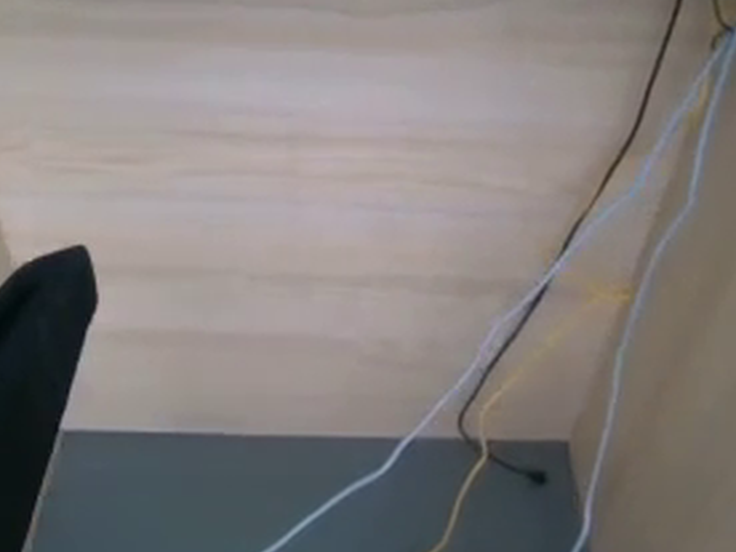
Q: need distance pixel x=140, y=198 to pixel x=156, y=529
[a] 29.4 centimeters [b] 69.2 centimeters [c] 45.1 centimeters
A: [c]
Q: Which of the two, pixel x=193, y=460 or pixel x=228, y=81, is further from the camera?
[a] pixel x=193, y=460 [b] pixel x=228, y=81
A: [a]
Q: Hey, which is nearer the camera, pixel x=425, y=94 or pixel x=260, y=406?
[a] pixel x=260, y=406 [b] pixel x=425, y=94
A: [b]
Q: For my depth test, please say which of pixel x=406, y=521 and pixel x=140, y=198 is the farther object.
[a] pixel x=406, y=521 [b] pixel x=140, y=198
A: [a]
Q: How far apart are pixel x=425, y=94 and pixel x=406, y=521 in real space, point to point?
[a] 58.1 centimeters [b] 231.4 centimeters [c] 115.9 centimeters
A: [a]
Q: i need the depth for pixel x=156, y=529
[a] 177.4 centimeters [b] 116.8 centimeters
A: [b]
